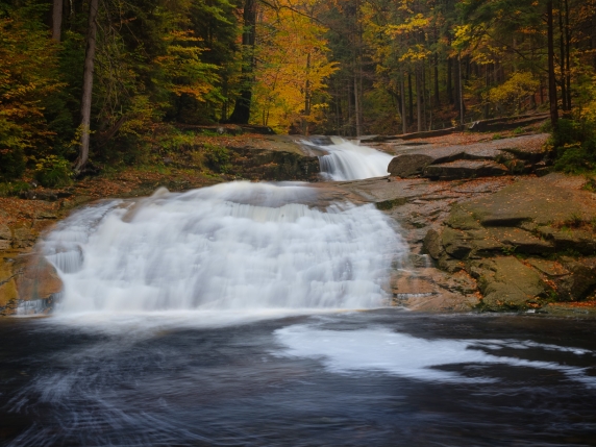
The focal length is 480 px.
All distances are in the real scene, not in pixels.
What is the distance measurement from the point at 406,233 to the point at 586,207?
3719 millimetres

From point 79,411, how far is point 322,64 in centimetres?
2901

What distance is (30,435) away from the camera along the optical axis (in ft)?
12.0

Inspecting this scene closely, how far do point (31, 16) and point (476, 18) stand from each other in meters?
14.0

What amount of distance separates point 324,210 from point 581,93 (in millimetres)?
8565

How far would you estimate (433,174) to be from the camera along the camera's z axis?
14069 mm

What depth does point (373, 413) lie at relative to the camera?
4.16m

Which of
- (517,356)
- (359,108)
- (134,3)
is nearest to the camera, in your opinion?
(517,356)

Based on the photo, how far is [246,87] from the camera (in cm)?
2248

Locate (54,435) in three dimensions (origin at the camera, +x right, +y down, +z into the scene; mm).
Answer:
(-1868, 1623, 3676)

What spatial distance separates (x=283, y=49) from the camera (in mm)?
24216

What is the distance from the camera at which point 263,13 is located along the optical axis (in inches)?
1074

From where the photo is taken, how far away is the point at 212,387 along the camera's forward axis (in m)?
4.94

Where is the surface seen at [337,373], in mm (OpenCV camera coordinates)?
(441, 1694, 5414)

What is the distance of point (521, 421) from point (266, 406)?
7.05 ft

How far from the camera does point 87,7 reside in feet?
51.8

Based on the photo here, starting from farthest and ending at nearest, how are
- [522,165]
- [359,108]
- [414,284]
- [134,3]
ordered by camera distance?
[359,108] > [134,3] > [522,165] > [414,284]

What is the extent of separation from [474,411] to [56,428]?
136 inches

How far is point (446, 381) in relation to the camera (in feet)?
16.6

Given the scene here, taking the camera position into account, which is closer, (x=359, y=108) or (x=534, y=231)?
(x=534, y=231)

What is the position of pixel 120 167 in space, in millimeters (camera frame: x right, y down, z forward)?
(-5949, -1886, 15910)

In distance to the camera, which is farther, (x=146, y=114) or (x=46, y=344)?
(x=146, y=114)

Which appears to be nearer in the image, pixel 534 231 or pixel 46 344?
pixel 46 344
